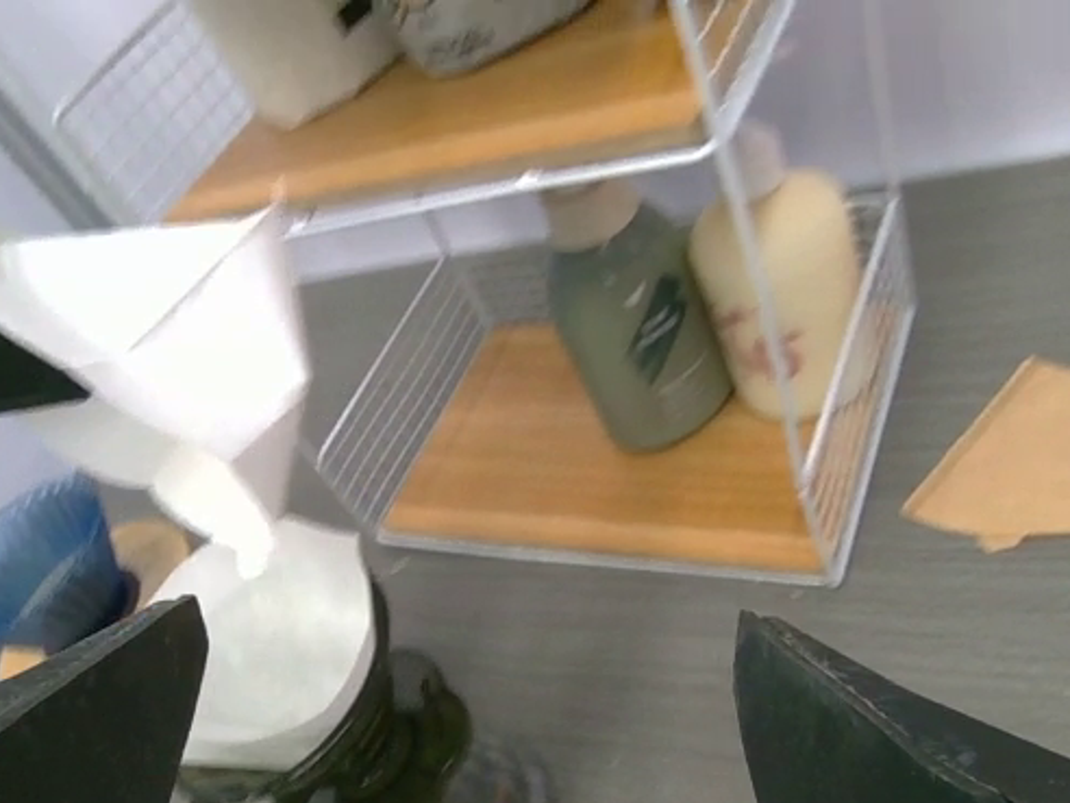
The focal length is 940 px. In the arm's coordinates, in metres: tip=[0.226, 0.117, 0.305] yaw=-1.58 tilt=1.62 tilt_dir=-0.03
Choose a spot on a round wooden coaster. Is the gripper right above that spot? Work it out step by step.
Round wooden coaster: at (146, 542)
Where the gripper would land: below the picture
Offset right in the picture ≈ -0.260 m
Offset up in the picture ≈ 0.234 m
Picture right, in the arm's axes = (cos(yaw), sin(yaw)) = (cos(-1.58), sin(-1.58)) = (-0.009, -1.000)
Picture up, in the arm's axes = (-sin(yaw), cos(yaw)) = (1.000, -0.009)
Move = offset right × picture right + offset up × picture up = -0.260 × (-0.009, -1.000) + 0.234 × (1.000, -0.009) = (0.236, 0.258) m
Target = tip + move = (0.226, 0.117) + (0.236, 0.258) = (0.462, 0.375) m
Length of the move = √(0.236² + 0.258²) = 0.350 m
Lined up (within 0.02 m)? 0.350 ≥ 0.02, so no
